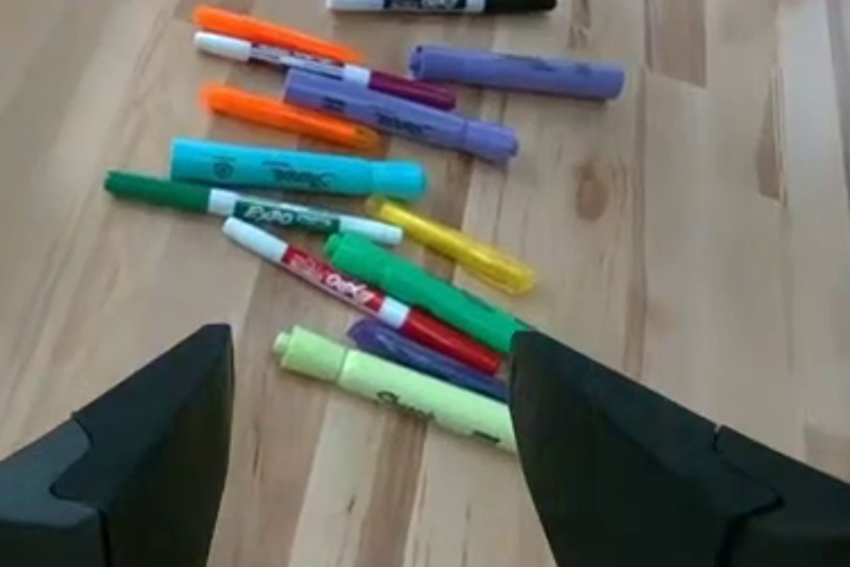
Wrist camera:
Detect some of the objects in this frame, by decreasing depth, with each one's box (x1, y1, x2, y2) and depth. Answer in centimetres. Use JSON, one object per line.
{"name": "purple highlighter", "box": [408, 45, 626, 100], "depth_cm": 39.8}
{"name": "orange highlighter", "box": [193, 5, 363, 64], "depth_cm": 37.8}
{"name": "purple highlighter", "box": [283, 68, 519, 163], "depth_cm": 36.8}
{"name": "orange highlighter", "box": [202, 84, 381, 152], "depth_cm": 35.8}
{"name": "yellow highlighter", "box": [367, 197, 535, 295], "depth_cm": 34.6}
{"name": "green dry-erase marker", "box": [104, 170, 403, 243], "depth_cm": 33.3}
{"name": "green highlighter", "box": [324, 234, 530, 354], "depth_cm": 32.8}
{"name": "red dry-erase marker", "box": [222, 218, 501, 376], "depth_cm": 32.4}
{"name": "purple highlighter", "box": [347, 318, 510, 404], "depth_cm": 32.1}
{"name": "light green highlighter", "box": [274, 327, 515, 451], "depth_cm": 30.5}

